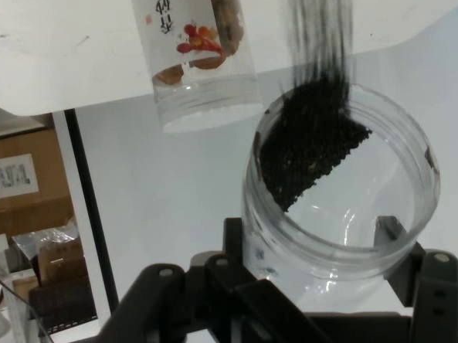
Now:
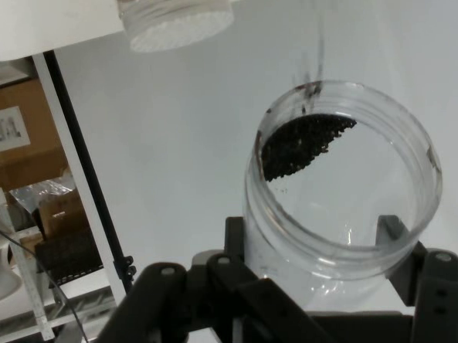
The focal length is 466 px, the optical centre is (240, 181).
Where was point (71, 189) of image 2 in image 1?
[73, 238]
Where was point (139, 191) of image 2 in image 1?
[142, 246]
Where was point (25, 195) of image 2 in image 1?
[27, 241]
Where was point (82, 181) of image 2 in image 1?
[86, 229]
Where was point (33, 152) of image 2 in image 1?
[41, 199]
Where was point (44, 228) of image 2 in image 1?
[40, 274]
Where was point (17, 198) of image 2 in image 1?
[18, 243]
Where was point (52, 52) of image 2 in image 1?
[73, 109]
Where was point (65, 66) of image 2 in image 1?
[82, 119]
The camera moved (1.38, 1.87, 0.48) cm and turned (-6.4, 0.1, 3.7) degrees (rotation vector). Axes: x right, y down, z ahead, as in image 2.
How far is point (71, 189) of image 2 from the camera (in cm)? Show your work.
Match in image 1: (73, 238)
Lens distortion: small
Without the rotation = (73, 238) rotated by (6.4, -0.1, -3.7) degrees = (76, 196)
Shift in y = 196 - 189 = 7 px, too small to triangulate
Depth by eye ≈ 136.3 cm
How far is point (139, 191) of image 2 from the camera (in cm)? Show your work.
Match in image 1: (142, 246)
Lens distortion: small
Without the rotation = (142, 246) rotated by (6.4, -0.1, -3.7) degrees = (145, 200)
Shift in y = 200 - 191 = 9 px, too small to triangulate
Depth by eye ≈ 101.7 cm
